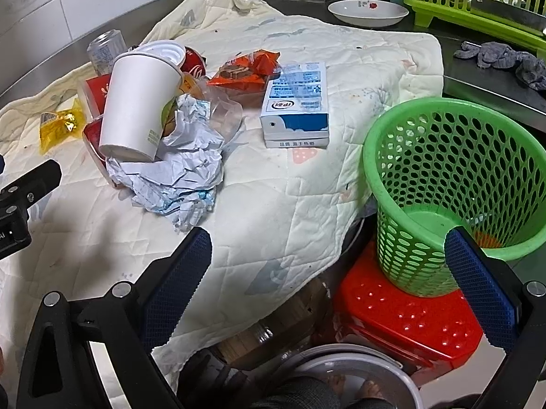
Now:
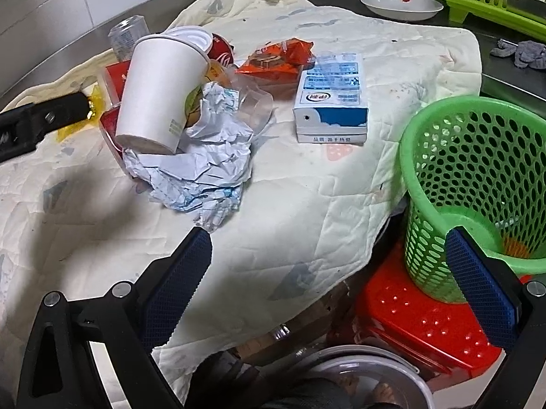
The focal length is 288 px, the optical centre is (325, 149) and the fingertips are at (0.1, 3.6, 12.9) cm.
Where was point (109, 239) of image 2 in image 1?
[96, 244]
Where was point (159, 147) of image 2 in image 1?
[140, 155]
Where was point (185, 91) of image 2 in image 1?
[162, 103]
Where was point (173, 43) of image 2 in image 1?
[149, 59]
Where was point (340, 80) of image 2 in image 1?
[303, 88]
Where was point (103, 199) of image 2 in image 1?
[88, 207]
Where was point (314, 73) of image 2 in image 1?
[279, 82]
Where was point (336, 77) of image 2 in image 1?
[300, 86]
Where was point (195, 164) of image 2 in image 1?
[172, 171]
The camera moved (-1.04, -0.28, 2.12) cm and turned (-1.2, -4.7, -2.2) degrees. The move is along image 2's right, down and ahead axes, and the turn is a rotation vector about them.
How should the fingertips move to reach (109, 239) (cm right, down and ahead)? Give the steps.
Match in image 1: (96, 244)
Lens distortion: too large to triangulate
Depth by eye ~ 19.5 cm
Right of the camera ~ -19.3 cm
Down from the camera ~ 8.1 cm
From the fingertips = (right, down, depth) - fingertips = (-19.3, 8.1, 19.5) - (0.1, 3.6, 12.9) = (-19.4, 4.5, 6.6) cm
Between the fingers? no
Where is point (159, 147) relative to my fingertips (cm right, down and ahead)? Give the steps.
Match in image 1: (140, 155)
Lens distortion: too large to triangulate
Depth by eye ~ 18.7 cm
Right of the camera ~ -12.2 cm
Down from the camera ~ -0.2 cm
From the fingertips = (right, down, depth) - fingertips = (-12.2, -0.2, 18.7) - (0.1, 3.6, 12.9) = (-12.3, -3.8, 5.8) cm
Between the fingers? no
